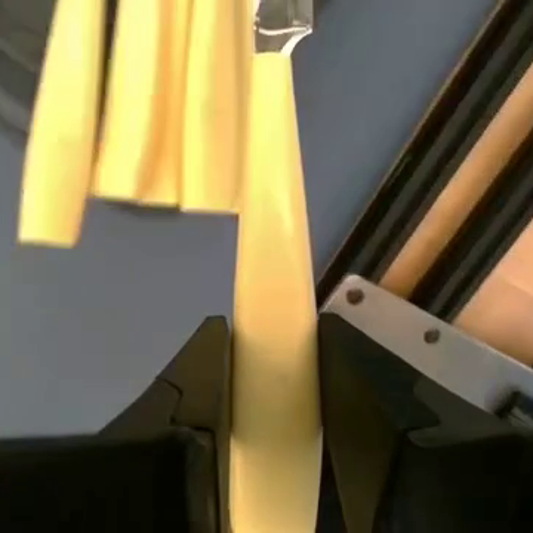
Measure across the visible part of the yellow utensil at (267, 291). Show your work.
Physical size ≈ 1.6 cm
Edge pixels: (235, 291), (313, 293)
Apparent size = √((313 - 235)² + (293 - 291)²) = 78 px
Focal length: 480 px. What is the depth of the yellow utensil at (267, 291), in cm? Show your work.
Distance from the camera = focal length × physical size / apparent size = 480 × 1.6 / 78 = 9.8 cm
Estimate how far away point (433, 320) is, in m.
0.27
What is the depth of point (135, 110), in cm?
15.1
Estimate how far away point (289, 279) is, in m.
0.10
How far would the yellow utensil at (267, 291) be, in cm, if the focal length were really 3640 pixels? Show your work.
Distance from the camera = focal length × physical size / apparent size = 3640 × 1.6 / 78 = 74.7 cm
